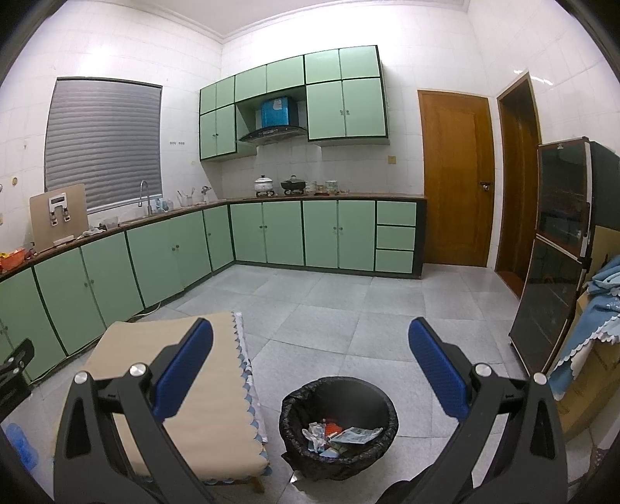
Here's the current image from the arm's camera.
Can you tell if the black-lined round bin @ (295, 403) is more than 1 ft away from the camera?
Yes
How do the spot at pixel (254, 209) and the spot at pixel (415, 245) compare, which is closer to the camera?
The spot at pixel (415, 245)
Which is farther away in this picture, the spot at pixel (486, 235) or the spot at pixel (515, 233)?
The spot at pixel (486, 235)
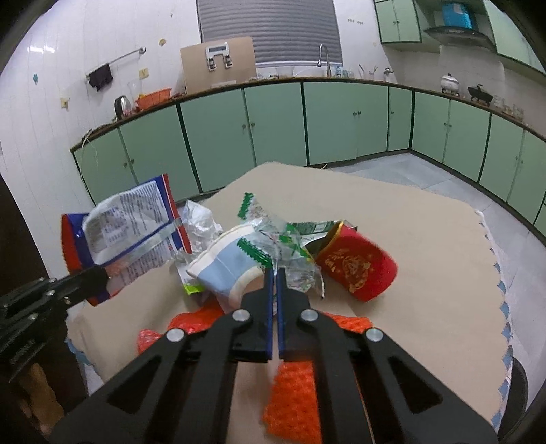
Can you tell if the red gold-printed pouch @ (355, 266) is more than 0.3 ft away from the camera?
Yes
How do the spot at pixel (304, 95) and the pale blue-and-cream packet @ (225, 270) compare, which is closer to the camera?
The pale blue-and-cream packet @ (225, 270)
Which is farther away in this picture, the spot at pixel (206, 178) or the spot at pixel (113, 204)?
The spot at pixel (206, 178)
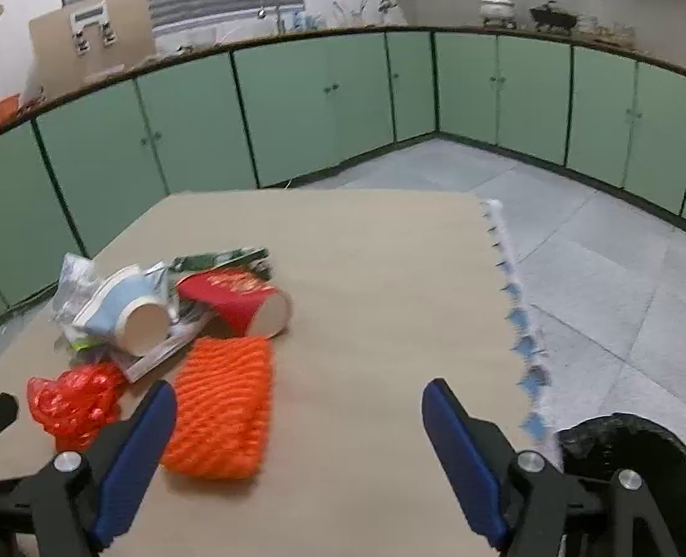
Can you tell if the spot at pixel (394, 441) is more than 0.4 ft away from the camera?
Yes
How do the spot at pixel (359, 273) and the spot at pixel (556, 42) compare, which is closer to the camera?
The spot at pixel (359, 273)
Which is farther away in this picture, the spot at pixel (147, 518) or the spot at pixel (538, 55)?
The spot at pixel (538, 55)
